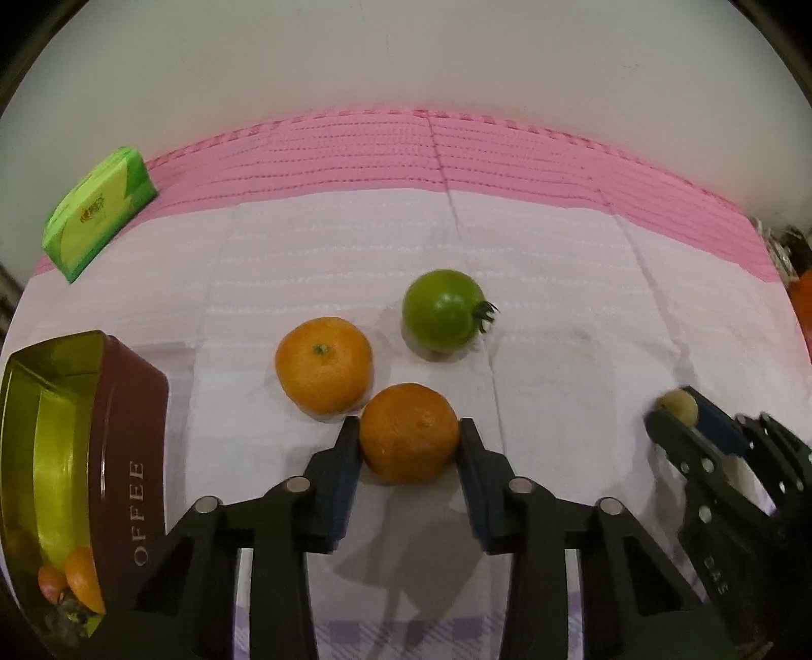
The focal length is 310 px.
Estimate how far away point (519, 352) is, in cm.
14.8
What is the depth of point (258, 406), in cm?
13.1
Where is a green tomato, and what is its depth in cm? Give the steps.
Position in the image: (446, 308)
Opposite edges: (412, 335), (477, 284)
Size in pixels = sqrt((477 - 412)^2 + (335 - 284)^2) = 83 px
Real size ≈ 3.5 cm
Depth = focal length * real size / size in pixels = 310 * 3.5 / 83 = 13.1 cm
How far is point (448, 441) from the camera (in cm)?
10.4
